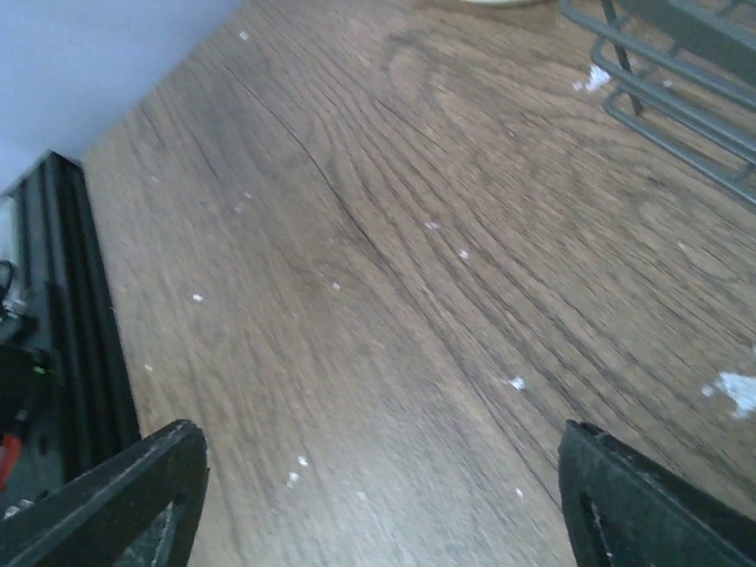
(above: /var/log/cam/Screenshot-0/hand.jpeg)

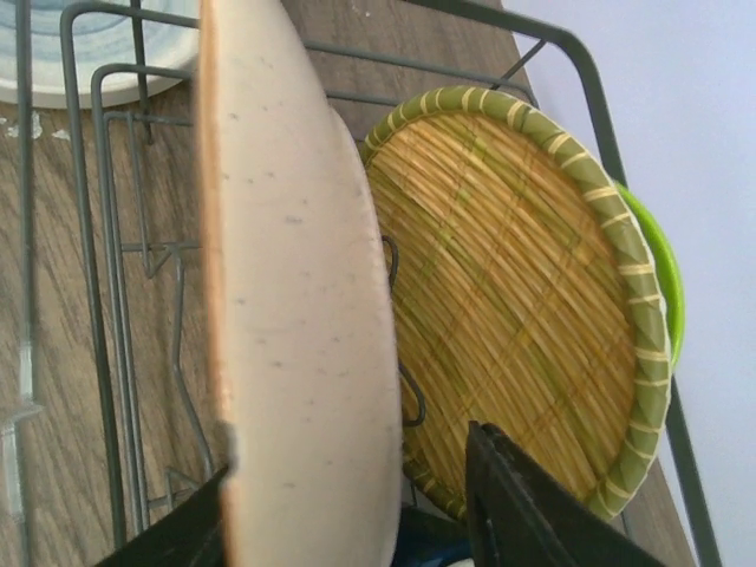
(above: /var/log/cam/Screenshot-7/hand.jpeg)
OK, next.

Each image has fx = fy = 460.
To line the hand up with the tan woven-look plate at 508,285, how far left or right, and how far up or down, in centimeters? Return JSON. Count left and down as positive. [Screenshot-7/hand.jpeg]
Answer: {"left_cm": -4.5, "down_cm": -0.1}
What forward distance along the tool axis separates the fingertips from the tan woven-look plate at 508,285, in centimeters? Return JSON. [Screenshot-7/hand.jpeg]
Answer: {"value_cm": 7.8}
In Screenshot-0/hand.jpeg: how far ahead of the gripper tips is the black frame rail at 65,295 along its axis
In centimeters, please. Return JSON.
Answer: {"value_cm": 25.9}
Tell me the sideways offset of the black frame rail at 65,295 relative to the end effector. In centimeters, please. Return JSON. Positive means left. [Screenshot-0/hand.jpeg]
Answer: {"left_cm": 25.9}
